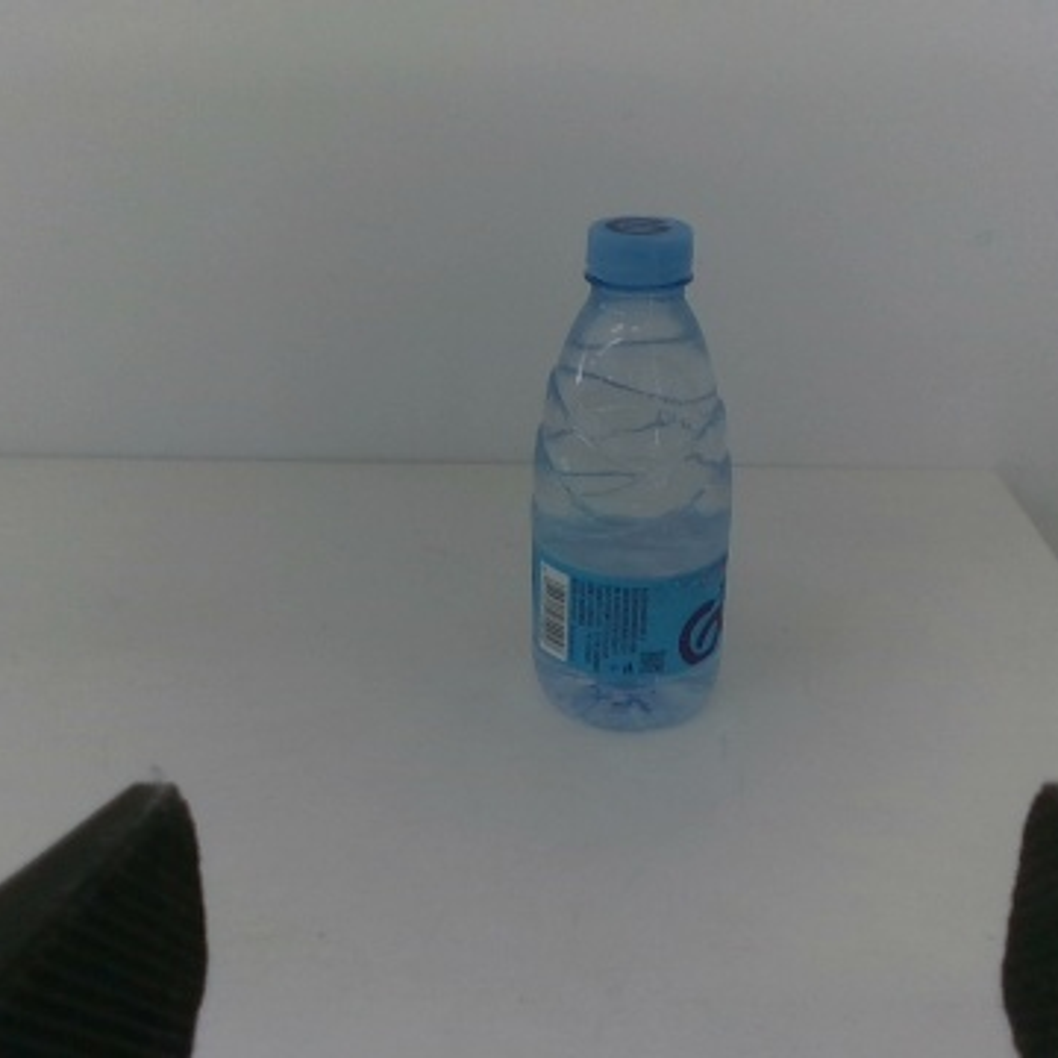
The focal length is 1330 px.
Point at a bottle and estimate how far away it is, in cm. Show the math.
Location: (633, 468)
Edge pixels: (631, 218), (631, 727)
Apparent size = 727 - 218 = 509 px
Actual size ≈ 16.5 cm
Distance from the camera = focal length × actual size / apparent size = 1330 × 16.5 / 509 = 43.1 cm
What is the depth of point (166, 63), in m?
0.571
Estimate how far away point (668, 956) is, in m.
0.357
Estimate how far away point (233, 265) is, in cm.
61.1
